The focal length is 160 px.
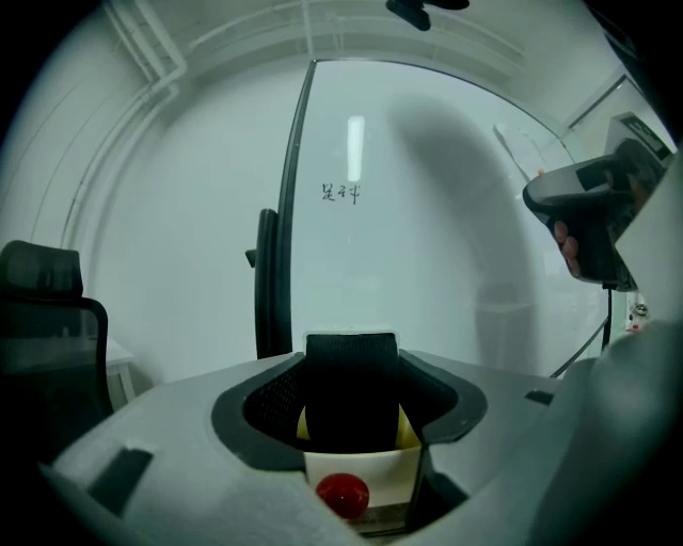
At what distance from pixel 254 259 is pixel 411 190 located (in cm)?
22.1

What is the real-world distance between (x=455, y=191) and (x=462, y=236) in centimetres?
7.1

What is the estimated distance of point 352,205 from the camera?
191 mm

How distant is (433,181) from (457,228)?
7.6cm

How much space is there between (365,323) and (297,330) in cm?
7.8

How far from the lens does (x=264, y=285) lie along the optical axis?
0.170 metres

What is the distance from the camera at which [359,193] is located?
193 millimetres

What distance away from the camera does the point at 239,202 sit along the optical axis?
195 millimetres

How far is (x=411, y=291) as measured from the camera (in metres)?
0.179

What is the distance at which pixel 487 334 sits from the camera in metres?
0.172

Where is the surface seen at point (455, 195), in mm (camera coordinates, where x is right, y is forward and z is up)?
(157, 194, 112)

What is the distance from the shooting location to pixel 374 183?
0.639 ft

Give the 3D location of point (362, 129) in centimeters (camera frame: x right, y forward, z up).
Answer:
(2.6, 20.8, 23.2)

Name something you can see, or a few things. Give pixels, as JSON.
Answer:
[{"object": "eraser", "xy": [352, 372]}]

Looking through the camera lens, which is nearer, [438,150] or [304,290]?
[304,290]

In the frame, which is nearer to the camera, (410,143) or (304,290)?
(304,290)

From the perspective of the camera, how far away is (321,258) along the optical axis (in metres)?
0.183
